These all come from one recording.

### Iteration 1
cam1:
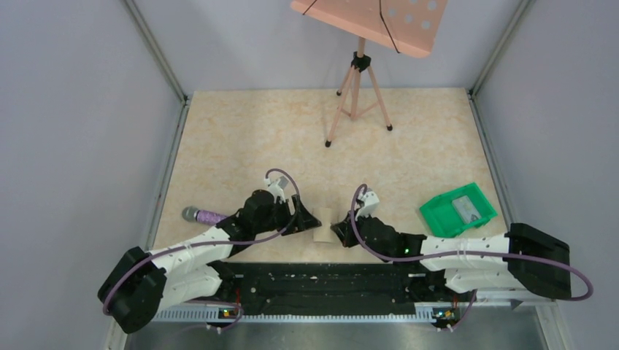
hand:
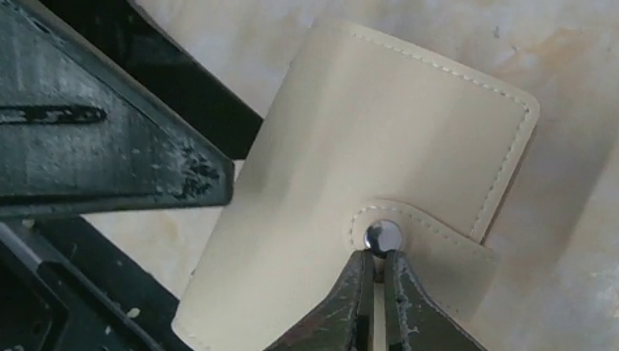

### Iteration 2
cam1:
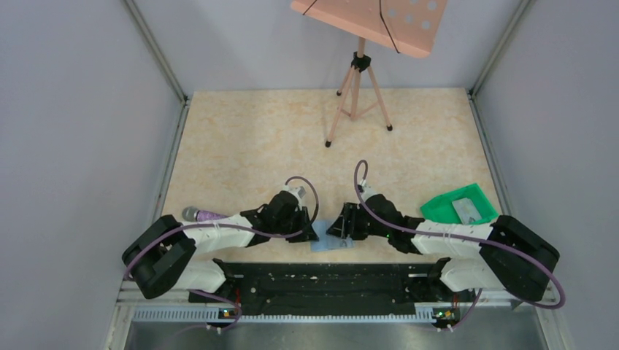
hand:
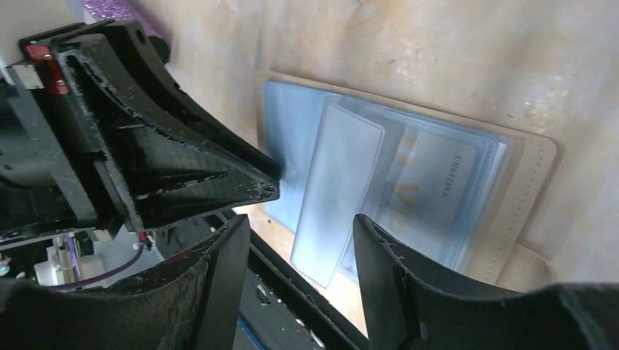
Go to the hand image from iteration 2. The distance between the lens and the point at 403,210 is 0.15m.
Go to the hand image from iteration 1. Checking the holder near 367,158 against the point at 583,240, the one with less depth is the holder near 367,158.
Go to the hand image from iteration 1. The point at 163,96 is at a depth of 0.22m.
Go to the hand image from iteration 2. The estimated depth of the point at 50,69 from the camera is 0.13m.
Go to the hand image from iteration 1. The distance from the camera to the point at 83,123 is 0.14m.
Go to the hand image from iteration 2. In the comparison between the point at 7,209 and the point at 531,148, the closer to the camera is the point at 531,148.
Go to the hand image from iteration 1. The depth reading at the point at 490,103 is 0.15m.
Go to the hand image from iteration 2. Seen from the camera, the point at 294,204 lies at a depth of 0.21m.
